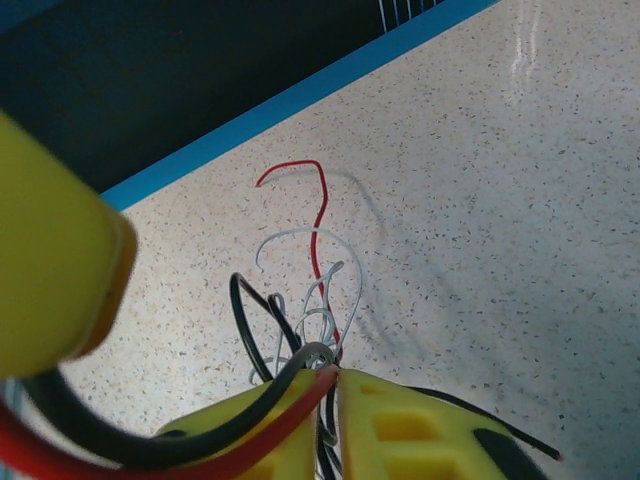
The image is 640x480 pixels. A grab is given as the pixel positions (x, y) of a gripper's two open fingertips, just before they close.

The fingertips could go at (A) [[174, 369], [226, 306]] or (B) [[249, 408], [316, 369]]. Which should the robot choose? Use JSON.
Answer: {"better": "B", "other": "misses"}

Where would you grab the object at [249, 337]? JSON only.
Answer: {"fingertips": [[247, 378], [290, 346]]}

